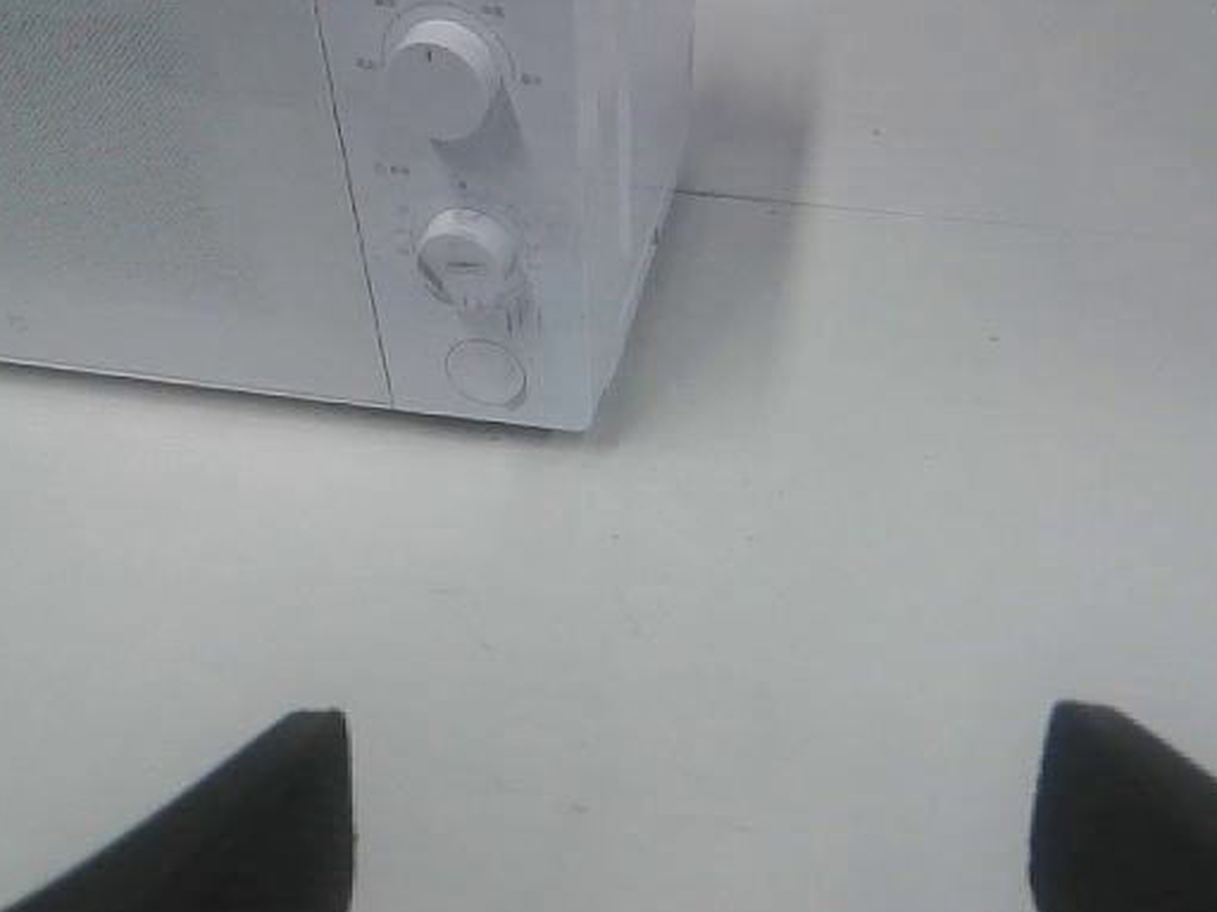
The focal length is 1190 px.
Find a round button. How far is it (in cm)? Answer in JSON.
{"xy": [487, 372], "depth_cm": 52.2}
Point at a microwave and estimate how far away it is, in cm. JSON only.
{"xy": [365, 182], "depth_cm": 46.5}
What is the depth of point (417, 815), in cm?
41.7
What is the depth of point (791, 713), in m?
0.451
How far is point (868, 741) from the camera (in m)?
0.442
